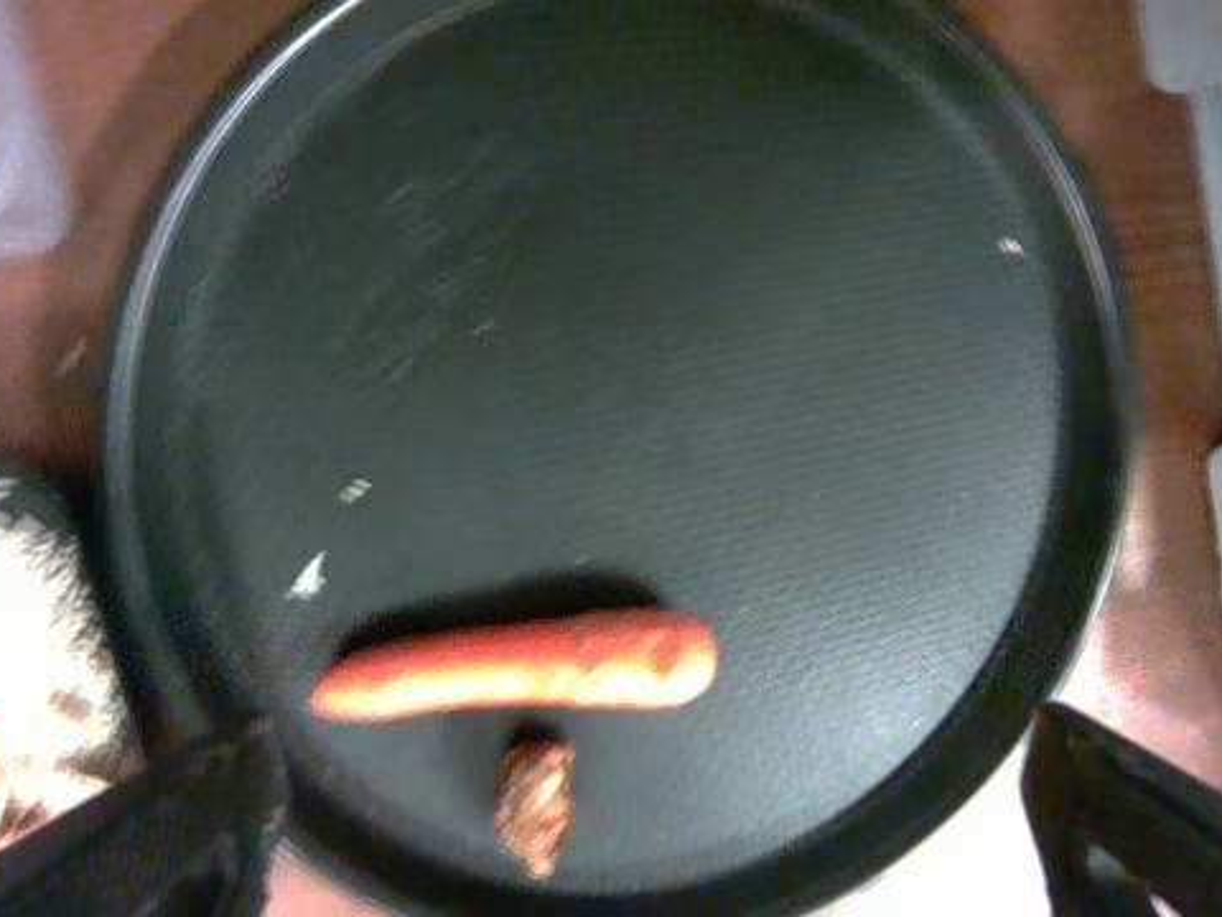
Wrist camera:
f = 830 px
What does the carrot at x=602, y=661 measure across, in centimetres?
Approx. 3cm.
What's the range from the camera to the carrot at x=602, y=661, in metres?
Approx. 0.27m.
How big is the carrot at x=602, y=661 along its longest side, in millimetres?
Approx. 125mm.
